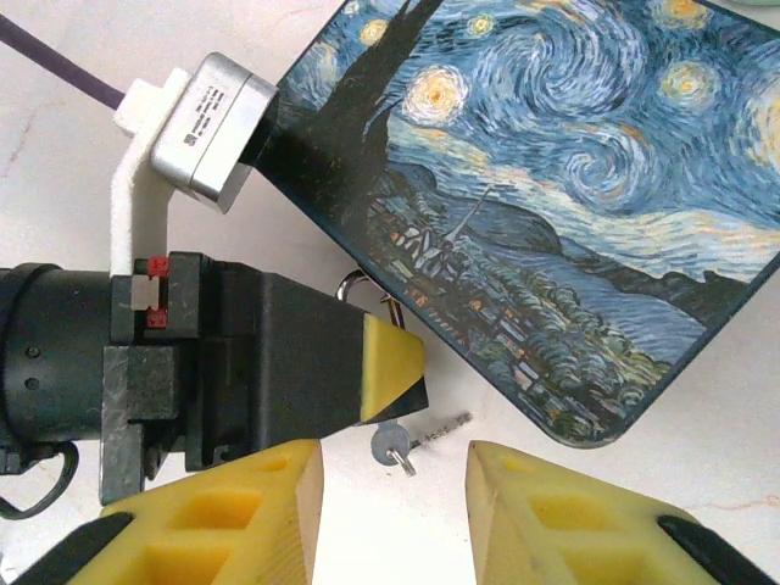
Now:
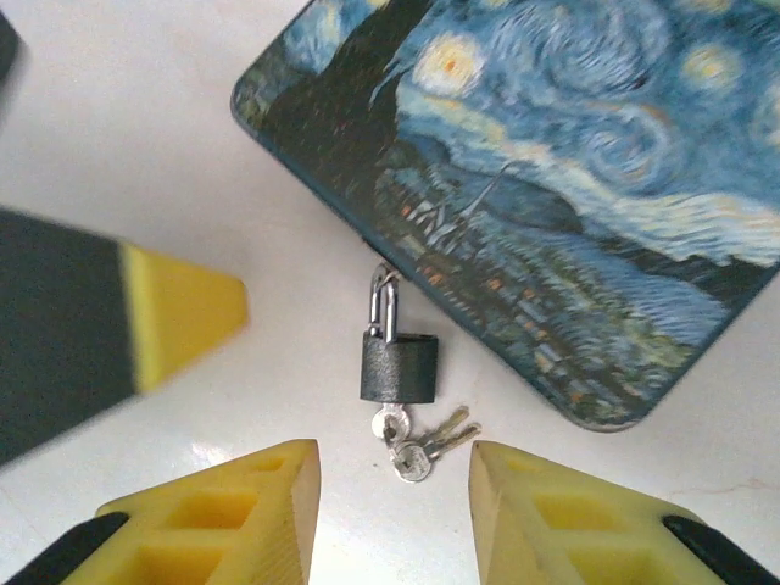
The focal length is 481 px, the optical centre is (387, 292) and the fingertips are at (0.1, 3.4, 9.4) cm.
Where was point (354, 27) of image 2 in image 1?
[349, 65]
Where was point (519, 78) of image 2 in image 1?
[501, 105]
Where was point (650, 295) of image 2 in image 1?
[627, 313]
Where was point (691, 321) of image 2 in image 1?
[668, 338]
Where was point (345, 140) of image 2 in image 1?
[340, 172]
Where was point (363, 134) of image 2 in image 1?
[357, 165]
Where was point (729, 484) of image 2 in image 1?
[743, 499]
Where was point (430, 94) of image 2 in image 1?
[417, 125]
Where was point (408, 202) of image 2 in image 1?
[397, 229]
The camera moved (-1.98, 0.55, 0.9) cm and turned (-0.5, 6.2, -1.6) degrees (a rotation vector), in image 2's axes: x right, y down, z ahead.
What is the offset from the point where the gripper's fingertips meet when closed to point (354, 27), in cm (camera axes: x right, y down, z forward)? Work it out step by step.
In image 1: (349, 65)
Lens distortion: small
With the camera's turn undone = (349, 65) rotated by (0.5, -6.2, 1.6) degrees = (302, 55)
Shift in x = 302 - 354 = -52 px
Pixels from centre = 302 - 387 = -85 px
Depth = (focal length × move right - pixels from centre × move ahead) / shift = (481 × (-1.98) - (-85) × 0.9) / (-52) = (-952.38 - (-76.5)) / (-52) = -875.88 / (-52) = 16.8 cm
Right of the camera ≈ -1.2 cm
Down from the camera ≈ -9.4 cm
From the fingertips = (right, down, depth) - fingertips = (-1.2, -9.4, 16.8) - (0.1, 3.4, 9.4) = (-1.3, -12.8, 7.4) cm
Between the fingers? no
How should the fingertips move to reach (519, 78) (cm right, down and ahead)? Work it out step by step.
In image 1: (501, 105)
Lens distortion: small
With the camera's turn undone = (501, 105) rotated by (0.5, -6.2, 1.6) degrees = (453, 106)
Shift in x = 453 - 519 = -66 px
Pixels from centre = 453 - 387 = 66 px
Depth = (focal length × move right - pixels from centre × move ahead) / shift = (481 × (-1.98) - 66 × 0.9) / (-66) = (-952.38 - 59.4) / (-66) = -1011.78 / (-66) = 15.3 cm
Right of the camera = (x - centre x) × depth / focal length = (519 - 387) × 15.3 / 481 = 4.2 cm
Down from the camera = (y - centre y) × depth / focal length = (78 - 292) × 15.3 / 481 = -6.8 cm
From the fingertips = (right, down, depth) - fingertips = (4.2, -6.8, 15.3) - (0.1, 3.4, 9.4) = (4.1, -10.2, 5.9) cm
Between the fingers? no
